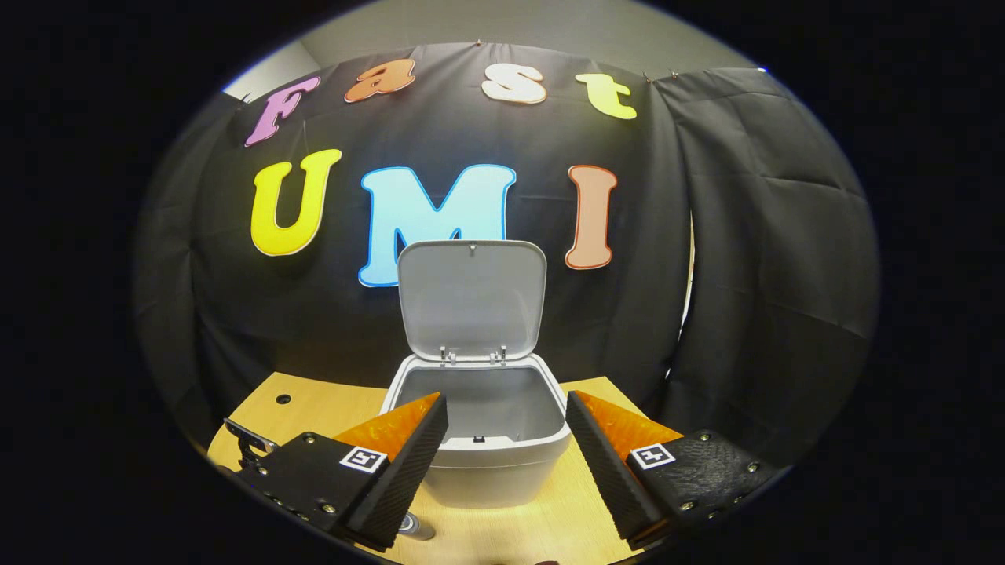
The lid at 469,281 width?
A. 306 millimetres
B. 183 millimetres

B.

What's the camera depth reading for the lid at 469,281?
A. 606 millimetres
B. 304 millimetres
C. 1206 millimetres

B.

